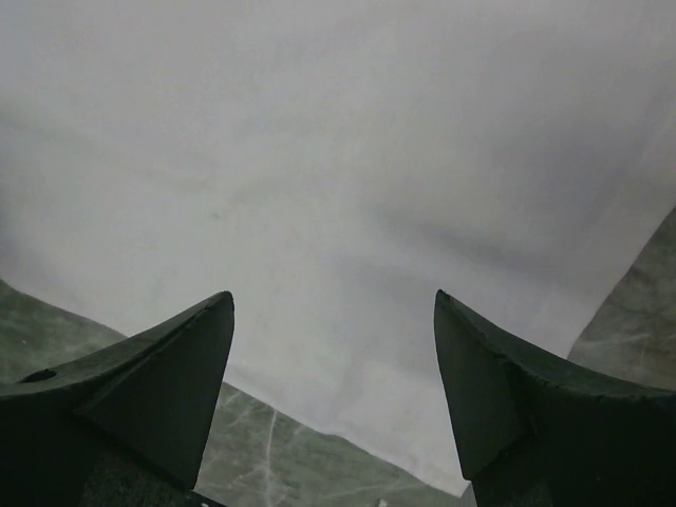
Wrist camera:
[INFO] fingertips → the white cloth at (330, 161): 4 in
